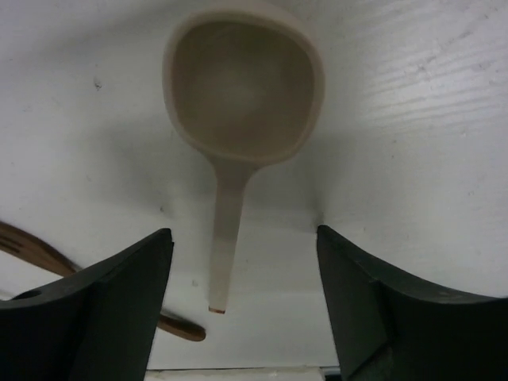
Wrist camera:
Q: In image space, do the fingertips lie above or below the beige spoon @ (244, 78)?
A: below
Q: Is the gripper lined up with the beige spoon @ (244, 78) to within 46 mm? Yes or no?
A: no
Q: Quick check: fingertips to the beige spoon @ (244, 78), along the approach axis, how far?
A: approx. 1.8 cm
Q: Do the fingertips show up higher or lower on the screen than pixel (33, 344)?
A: higher
